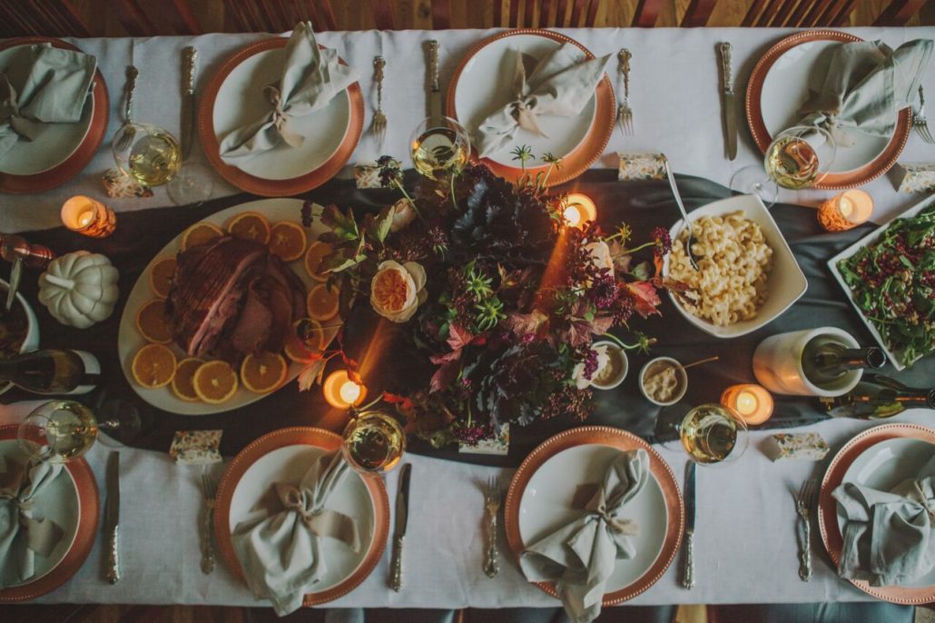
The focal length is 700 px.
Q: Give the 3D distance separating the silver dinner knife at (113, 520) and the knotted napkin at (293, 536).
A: About 0.35 m
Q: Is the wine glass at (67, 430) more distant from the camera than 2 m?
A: No
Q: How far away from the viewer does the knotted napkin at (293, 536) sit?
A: About 1.23 m
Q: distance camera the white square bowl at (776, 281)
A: About 1.26 m
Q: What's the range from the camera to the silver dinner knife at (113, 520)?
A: About 1.28 m
